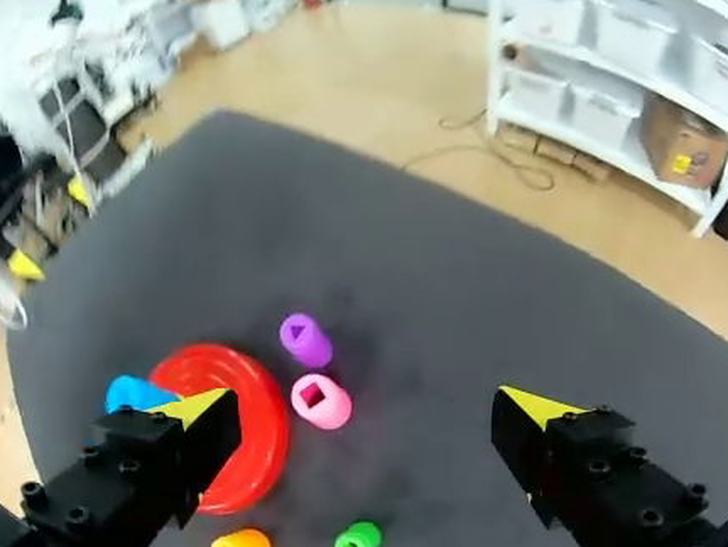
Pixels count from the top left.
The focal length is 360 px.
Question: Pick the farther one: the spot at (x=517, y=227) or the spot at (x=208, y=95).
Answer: The more distant is the spot at (x=208, y=95).

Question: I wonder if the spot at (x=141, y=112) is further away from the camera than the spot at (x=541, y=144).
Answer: yes

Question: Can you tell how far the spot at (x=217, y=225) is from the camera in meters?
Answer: It's 0.45 m away.

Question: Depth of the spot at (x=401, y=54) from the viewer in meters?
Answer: It's about 2.16 m away.

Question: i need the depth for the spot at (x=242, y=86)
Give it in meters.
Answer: Estimated at 2.30 m.

